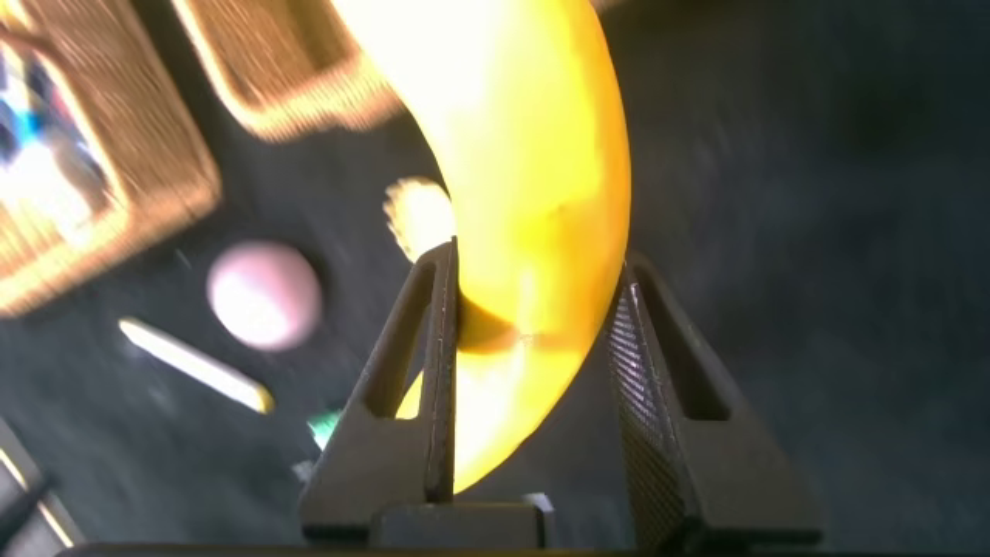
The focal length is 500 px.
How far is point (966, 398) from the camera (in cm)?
21.7
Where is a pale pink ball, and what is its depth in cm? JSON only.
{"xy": [263, 285], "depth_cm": 31.2}
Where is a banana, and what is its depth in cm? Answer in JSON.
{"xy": [492, 64], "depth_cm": 8.1}
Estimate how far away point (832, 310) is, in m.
0.23
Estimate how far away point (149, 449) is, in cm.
51.9
